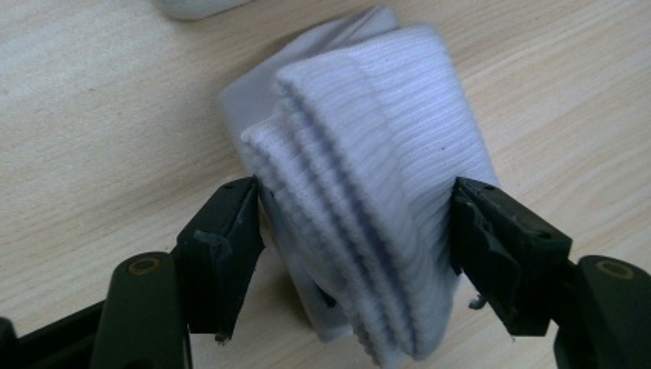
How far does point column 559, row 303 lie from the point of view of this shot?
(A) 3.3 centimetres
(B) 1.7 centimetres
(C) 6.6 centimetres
(C) 6.6 centimetres
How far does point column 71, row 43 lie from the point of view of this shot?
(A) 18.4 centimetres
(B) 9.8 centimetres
(B) 9.8 centimetres
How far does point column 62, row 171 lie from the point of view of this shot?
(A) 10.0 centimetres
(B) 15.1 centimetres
(A) 10.0 centimetres
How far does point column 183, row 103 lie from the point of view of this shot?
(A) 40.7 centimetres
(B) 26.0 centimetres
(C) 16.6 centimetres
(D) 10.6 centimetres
(D) 10.6 centimetres
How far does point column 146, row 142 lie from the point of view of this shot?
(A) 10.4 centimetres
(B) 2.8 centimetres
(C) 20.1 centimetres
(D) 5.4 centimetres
(A) 10.4 centimetres
